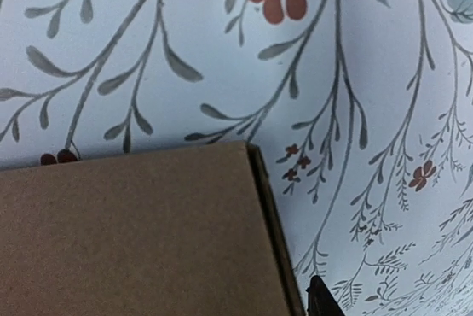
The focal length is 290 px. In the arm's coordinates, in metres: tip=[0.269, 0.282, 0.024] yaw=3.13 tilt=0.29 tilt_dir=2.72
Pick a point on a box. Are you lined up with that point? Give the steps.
Box: pixel (158, 247)
Where the gripper would land: (267, 259)
Error right in the image ≈ -0.028 m
Error up in the image ≈ 0.049 m
Image right, in the arm's axes = (cos(yaw), sin(yaw)) = (cos(3.13), sin(3.13)) = (-1.000, 0.012)
Image up, in the arm's axes = (-sin(yaw), cos(yaw)) = (-0.012, -1.000)
Move = error right × image right + error up × image up = -0.028 × (-1.000, 0.012) + 0.049 × (-0.012, -1.000) = (0.027, -0.049) m
Goal = tip + move = (0.269, 0.282) + (0.027, -0.049) = (0.296, 0.233) m
Length of the move = √(0.027² + (-0.049)²) = 0.056 m
Lined up (within 0.02 m)? 0.056 ≥ 0.02, so no
